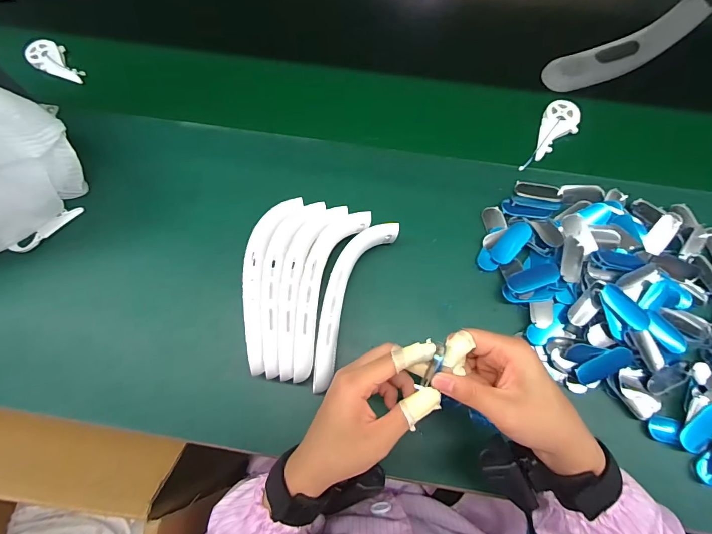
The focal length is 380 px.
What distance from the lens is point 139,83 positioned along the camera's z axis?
55.7 cm

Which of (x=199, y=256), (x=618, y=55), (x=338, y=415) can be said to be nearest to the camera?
(x=338, y=415)

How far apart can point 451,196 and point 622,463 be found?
0.347 m

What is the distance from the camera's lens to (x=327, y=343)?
1.247 ft

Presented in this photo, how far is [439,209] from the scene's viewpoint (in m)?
0.470

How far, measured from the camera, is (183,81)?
0.576 meters

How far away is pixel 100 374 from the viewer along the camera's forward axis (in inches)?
16.90

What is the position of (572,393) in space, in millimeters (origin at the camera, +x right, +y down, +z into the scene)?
(235, 138, 411)

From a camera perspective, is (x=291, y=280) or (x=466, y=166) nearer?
(x=291, y=280)

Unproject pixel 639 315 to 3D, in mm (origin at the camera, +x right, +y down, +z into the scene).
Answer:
(300, 52, 404)

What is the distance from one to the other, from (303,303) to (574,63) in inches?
20.05

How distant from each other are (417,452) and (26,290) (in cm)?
49.7

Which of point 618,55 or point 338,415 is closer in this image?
point 338,415

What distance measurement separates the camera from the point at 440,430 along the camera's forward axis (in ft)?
1.286

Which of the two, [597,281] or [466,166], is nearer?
[597,281]

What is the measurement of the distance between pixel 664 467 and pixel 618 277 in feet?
0.656

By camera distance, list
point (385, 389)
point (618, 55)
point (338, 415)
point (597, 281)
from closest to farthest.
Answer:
1. point (338, 415)
2. point (385, 389)
3. point (597, 281)
4. point (618, 55)

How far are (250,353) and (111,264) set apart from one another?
0.748ft

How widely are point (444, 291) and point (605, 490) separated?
0.233 metres

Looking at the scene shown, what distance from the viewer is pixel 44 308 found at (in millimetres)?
446

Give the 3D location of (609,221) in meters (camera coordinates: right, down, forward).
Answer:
(0.295, -0.052, 0.447)

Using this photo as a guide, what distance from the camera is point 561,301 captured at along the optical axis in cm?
42.8

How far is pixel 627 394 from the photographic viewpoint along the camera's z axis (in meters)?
0.416
